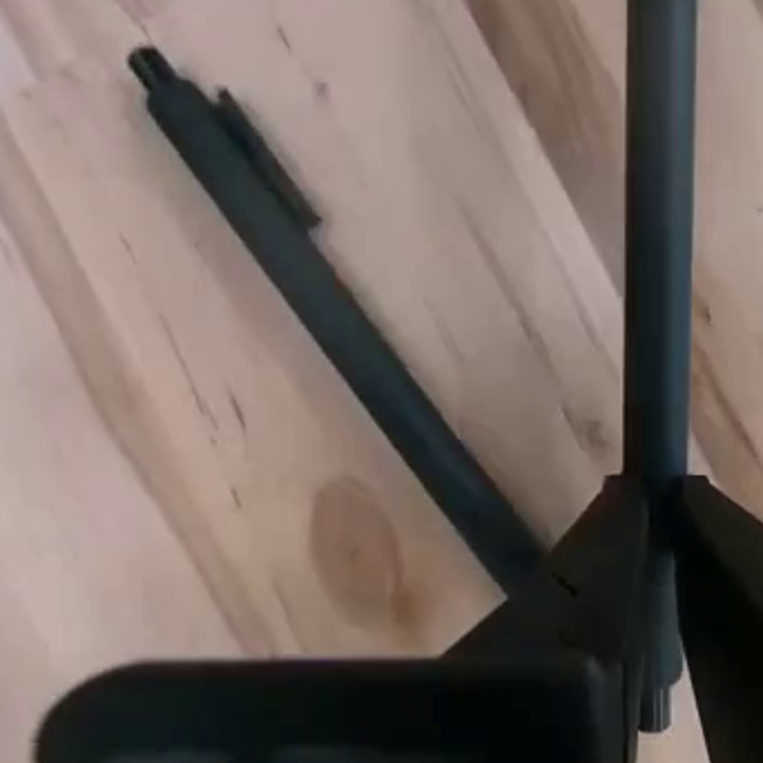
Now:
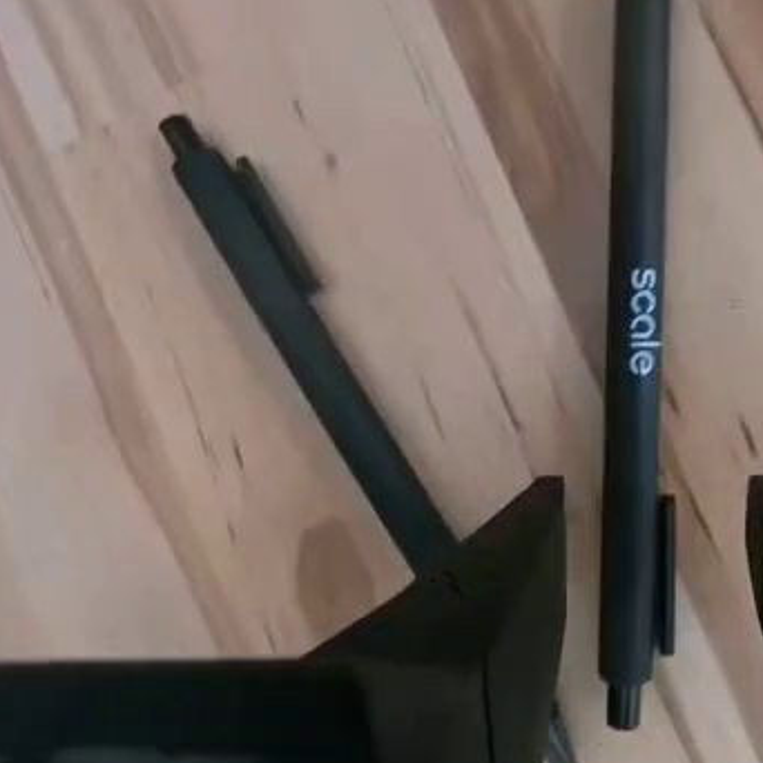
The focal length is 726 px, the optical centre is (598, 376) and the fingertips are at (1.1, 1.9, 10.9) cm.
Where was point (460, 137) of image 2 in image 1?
[461, 57]
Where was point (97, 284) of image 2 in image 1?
[64, 237]
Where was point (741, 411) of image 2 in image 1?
out of view
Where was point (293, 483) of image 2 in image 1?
[301, 435]
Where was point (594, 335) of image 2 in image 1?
[615, 256]
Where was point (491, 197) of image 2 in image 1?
[498, 116]
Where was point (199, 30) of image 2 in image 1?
out of view
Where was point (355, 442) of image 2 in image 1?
[371, 381]
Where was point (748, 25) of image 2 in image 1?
out of view
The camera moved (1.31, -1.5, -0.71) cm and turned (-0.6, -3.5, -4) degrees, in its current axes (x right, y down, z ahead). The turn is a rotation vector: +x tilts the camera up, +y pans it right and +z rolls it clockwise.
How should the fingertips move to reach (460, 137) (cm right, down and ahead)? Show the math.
In image 1: (461, 57)
Lens distortion: small
Corrected for the turn = (461, 57) rotated by (0.6, 3.5, 4) degrees = (529, 43)
Parallax in y = 43 - 137 = -94 px
Pixels from centre = 43 - 376 = -333 px
Depth = (focal length * move down - pixels from centre * move ahead) / parallax = (726 * (-1.5) - (-333) * (-0.71)) / (-94) = (-1089 - 236.43) / (-94) = -1325.43 / (-94) = 14.1 cm
Right of the camera = (x - centre x) * depth / focal length = (460 - 598) * 14.1 / 726 = -2.7 cm
Down from the camera = (y - centre y) * depth / focal length = (137 - 376) * 14.1 / 726 = -4.6 cm
From the fingertips = (right, down, depth) - fingertips = (-2.7, -4.6, 14.1) - (1.1, 1.9, 10.9) = (-3.8, -6.5, 3.2) cm
Would closing now pinch that exact spot? no
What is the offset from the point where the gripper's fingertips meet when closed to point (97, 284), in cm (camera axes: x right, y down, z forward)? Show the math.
In image 1: (64, 237)
Lens distortion: small
Corrected for the turn = (64, 237) rotated by (0.6, 3.5, 4) degrees = (139, 201)
Parallax in y = 201 - 284 = -83 px
Pixels from centre = 201 - 376 = -175 px
Depth = (focal length * move down - pixels from centre * move ahead) / parallax = (726 * (-1.5) - (-175) * (-0.71)) / (-83) = (-1089 - 124.25) / (-83) = -1213.25 / (-83) = 14.6 cm
Right of the camera = (x - centre x) * depth / focal length = (97 - 598) * 14.6 / 726 = -10.1 cm
Down from the camera = (y - centre y) * depth / focal length = (284 - 376) * 14.6 / 726 = -1.9 cm
From the fingertips = (right, down, depth) - fingertips = (-10.1, -1.9, 14.6) - (1.1, 1.9, 10.9) = (-11.2, -3.8, 3.7) cm
Would closing now pinch that exact spot? no
